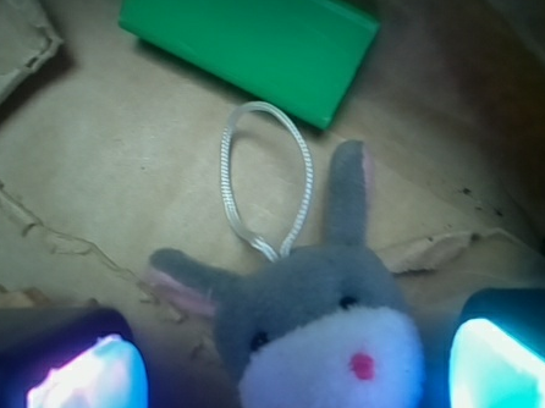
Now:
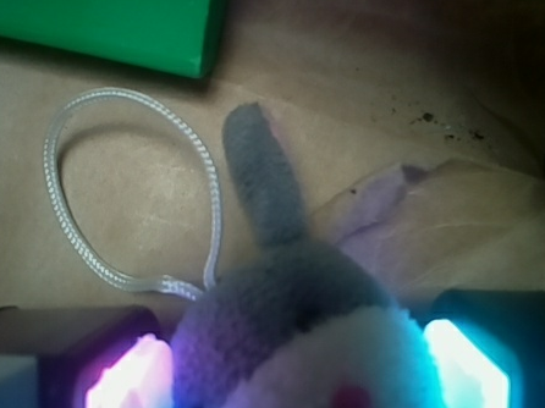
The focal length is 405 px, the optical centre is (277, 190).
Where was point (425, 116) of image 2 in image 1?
[465, 190]
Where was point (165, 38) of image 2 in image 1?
[311, 102]
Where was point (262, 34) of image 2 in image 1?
[367, 108]
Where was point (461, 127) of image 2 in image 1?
[488, 204]
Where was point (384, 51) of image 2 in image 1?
[447, 139]
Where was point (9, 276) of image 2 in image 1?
[162, 226]
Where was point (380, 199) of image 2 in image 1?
[420, 239]
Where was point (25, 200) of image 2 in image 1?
[185, 179]
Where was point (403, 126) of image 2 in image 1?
[448, 193]
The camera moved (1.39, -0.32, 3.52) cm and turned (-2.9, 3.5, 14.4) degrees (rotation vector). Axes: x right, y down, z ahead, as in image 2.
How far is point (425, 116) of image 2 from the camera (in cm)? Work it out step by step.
In image 1: (465, 190)
Lens distortion: small
With the camera's turn undone = (465, 190) rotated by (2.9, -3.5, -14.4) degrees = (428, 127)
Disparity in y = 127 - 116 = 11 px
Pixels from centre = 127 - 190 = -63 px
Depth = (focal length * move down - pixels from centre * move ahead) / disparity = (405 * (-0.32) - (-63) * 3.52) / 11 = (-129.6 - (-221.76)) / 11 = 92.16 / 11 = 8.4 cm
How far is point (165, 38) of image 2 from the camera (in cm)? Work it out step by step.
In image 1: (311, 102)
Lens distortion: small
With the camera's turn undone = (311, 102) rotated by (2.9, -3.5, -14.4) degrees = (261, 78)
Disparity in x = 261 - 165 = 96 px
Pixels from centre = 261 - 277 = -16 px
Depth = (focal length * move right - pixels from centre * move ahead) / disparity = (405 * 1.39 - (-16) * 3.52) / 96 = (562.95 - (-56.32)) / 96 = 619.27 / 96 = 6.5 cm
